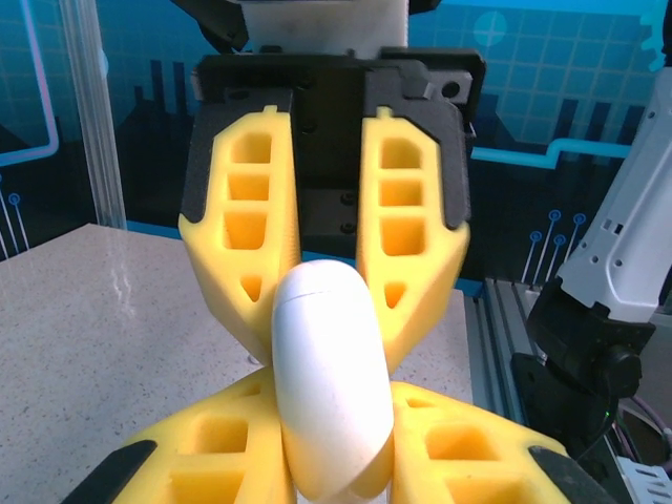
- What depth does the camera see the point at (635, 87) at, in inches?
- It's 21.6in away.
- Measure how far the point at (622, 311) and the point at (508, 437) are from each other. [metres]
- I'd say 0.322m.
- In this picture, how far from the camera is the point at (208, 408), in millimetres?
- I'd estimate 71mm.
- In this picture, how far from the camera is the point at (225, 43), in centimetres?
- Estimated at 19.1cm.
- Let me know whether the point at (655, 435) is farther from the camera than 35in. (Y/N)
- N
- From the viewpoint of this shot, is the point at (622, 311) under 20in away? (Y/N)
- Y
